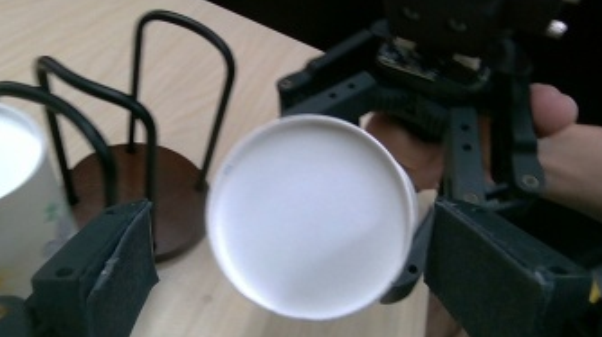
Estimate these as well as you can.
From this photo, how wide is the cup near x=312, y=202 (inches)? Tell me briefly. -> About 2.1 inches.
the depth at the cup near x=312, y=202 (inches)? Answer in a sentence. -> It's roughly 4.0 inches from the lens.
